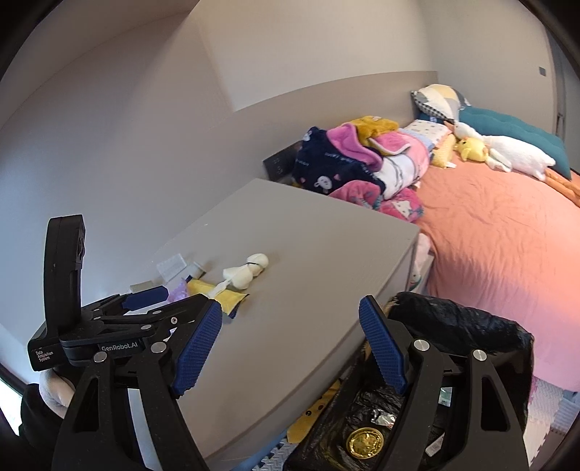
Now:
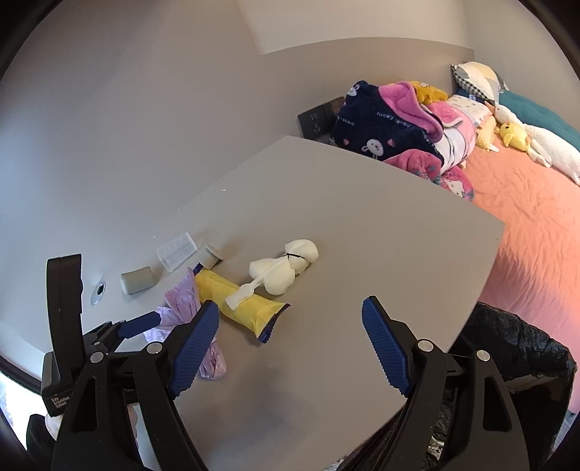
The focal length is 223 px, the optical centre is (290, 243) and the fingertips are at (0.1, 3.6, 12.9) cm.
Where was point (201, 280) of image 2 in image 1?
[191, 285]
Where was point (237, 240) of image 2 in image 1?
[216, 258]
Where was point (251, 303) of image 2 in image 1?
[224, 295]
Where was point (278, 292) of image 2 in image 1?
[241, 287]
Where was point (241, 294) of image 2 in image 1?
[217, 289]
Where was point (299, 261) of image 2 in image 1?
[256, 267]
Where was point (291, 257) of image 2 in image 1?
[250, 264]
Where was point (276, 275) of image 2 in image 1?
[240, 276]
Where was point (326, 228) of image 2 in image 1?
[279, 245]
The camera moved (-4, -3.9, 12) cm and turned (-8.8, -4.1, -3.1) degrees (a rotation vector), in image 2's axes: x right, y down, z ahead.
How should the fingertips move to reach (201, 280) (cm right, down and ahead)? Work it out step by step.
Same point in image 1: (191, 285)
Lens distortion: small
Without the rotation = (191, 285) rotated by (8.8, 4.1, 3.1) degrees = (210, 245)
Shift in y = 245 - 280 = -35 px
Pixels from centre = 245 - 243 = 2 px
Depth = (focal length * move down - pixels from centre * move ahead) / shift = (223 * (-3.9) - 2 * 12) / (-35) = (-869.7 - 24) / (-35) = -893.7 / (-35) = 25.5 cm
Right of the camera: about -11.0 cm
Down from the camera: about 4.5 cm
From the fingertips = (right, down, depth) - fingertips = (-11.0, 4.5, 25.5) - (0.1, 3.6, 12.9) = (-11.1, 0.9, 12.6) cm
If I closed now, would that point be between the fingertips? no
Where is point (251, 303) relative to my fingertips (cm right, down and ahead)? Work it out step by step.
Same point in image 1: (224, 295)
Lens distortion: small
Without the rotation = (224, 295) rotated by (8.8, 4.1, 3.1) degrees = (241, 256)
Shift in y = 256 - 303 = -47 px
Pixels from centre = 256 - 243 = 13 px
Depth = (focal length * move down - pixels from centre * move ahead) / shift = (223 * (-3.9) - 13 * 12) / (-47) = (-869.7 - 156) / (-47) = -1025.7 / (-47) = 21.8 cm
Right of the camera: about -4.0 cm
Down from the camera: about 6.1 cm
From the fingertips = (right, down, depth) - fingertips = (-4.0, 6.1, 21.8) - (0.1, 3.6, 12.9) = (-4.1, 2.5, 8.9) cm
If I closed now, would that point be between the fingertips? no
